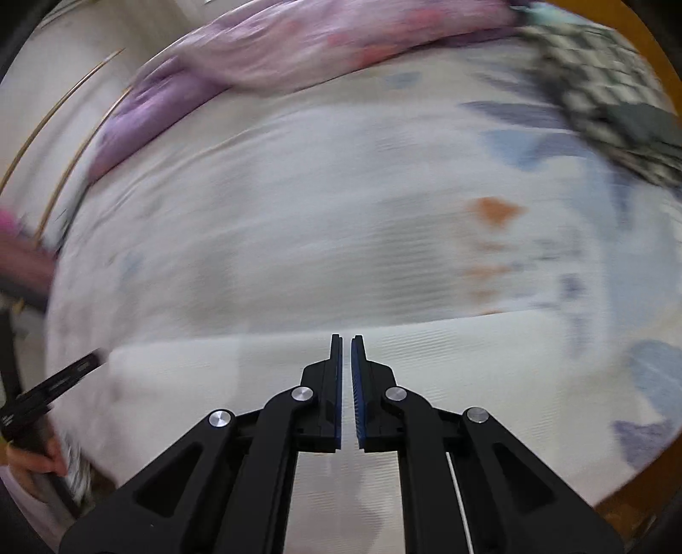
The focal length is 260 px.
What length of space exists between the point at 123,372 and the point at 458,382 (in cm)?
45.8

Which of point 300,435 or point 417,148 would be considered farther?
point 417,148

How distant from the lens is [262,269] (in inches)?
11.09

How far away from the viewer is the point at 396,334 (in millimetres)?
222

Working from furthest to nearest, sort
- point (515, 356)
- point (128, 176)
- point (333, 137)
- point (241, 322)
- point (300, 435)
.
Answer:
point (128, 176) → point (333, 137) → point (241, 322) → point (515, 356) → point (300, 435)

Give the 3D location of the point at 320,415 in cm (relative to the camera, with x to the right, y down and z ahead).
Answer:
(-0.6, 4.0, 6.9)

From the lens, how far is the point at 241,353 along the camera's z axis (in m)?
0.255

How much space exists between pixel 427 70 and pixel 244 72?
0.404m

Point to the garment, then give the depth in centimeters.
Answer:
[490,375], 18.6 centimeters

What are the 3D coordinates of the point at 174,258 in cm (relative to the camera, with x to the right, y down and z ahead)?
(-24.4, -3.0, 33.2)

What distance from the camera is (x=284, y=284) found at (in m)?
0.268

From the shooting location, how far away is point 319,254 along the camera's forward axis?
10.50 inches

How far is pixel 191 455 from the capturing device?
4.8 cm

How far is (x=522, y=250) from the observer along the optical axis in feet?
0.711

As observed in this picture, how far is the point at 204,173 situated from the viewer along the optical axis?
0.400 metres

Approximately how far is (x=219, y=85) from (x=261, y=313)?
1.980 feet

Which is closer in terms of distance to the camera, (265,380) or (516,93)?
(265,380)

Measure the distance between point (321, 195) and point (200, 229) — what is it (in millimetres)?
186
